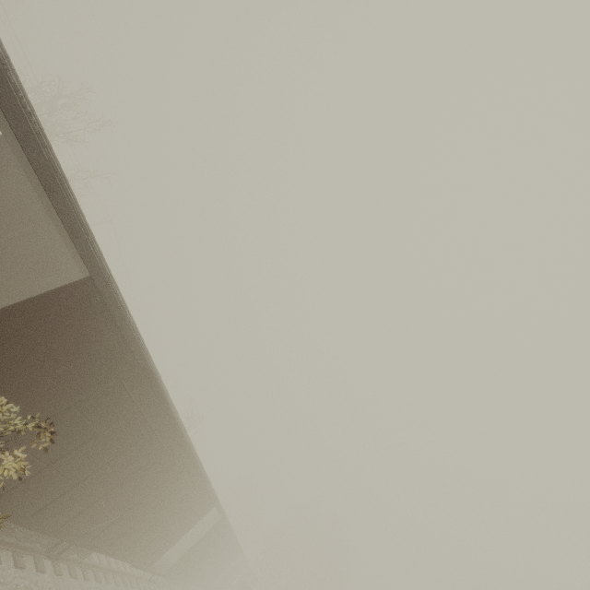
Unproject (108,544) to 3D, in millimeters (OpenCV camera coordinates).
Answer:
(-6106, 8156, 9648)

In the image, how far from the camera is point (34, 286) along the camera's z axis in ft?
23.7

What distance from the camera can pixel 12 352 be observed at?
4.53m

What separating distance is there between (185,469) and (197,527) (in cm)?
1625

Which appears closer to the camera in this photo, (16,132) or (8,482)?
(16,132)

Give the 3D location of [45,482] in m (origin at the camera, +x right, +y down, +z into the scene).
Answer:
(-5.41, 4.07, 6.40)

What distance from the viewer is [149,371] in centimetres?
672

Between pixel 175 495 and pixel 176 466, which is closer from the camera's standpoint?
pixel 176 466

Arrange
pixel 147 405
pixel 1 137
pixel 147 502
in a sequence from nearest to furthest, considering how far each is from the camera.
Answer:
pixel 1 137
pixel 147 405
pixel 147 502

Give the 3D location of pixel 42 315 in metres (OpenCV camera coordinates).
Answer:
(-3.89, 0.32, 4.55)

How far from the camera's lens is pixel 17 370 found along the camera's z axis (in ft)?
15.5

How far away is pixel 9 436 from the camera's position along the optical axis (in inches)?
207

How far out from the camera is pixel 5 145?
5676 mm

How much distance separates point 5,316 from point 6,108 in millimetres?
2759

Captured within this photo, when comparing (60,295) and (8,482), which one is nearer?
(60,295)

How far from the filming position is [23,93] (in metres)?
3.86

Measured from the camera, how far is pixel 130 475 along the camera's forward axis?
843cm

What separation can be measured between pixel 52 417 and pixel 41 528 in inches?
153

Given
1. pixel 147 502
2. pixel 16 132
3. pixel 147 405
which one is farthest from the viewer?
pixel 147 502

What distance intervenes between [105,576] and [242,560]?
23.8m

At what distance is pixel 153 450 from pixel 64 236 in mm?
6259
